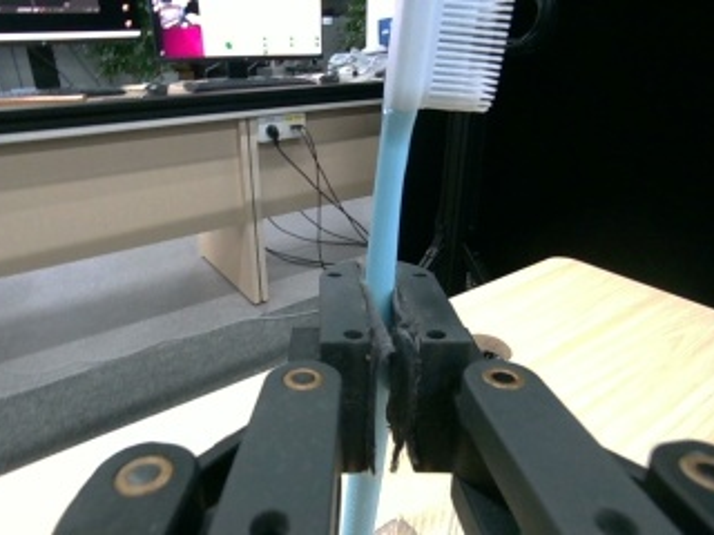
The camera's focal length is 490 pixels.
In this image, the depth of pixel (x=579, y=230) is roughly 1.23 m.
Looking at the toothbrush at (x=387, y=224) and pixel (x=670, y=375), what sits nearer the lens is the toothbrush at (x=387, y=224).
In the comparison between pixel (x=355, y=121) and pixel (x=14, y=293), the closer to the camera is pixel (x=355, y=121).
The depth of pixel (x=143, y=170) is 1.51 m.
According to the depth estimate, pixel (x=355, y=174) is 1.92 m from the camera.
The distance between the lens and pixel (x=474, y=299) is 0.54 m.
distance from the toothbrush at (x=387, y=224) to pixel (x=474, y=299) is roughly 0.46 m
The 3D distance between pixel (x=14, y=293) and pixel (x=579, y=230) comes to 2.31 m.
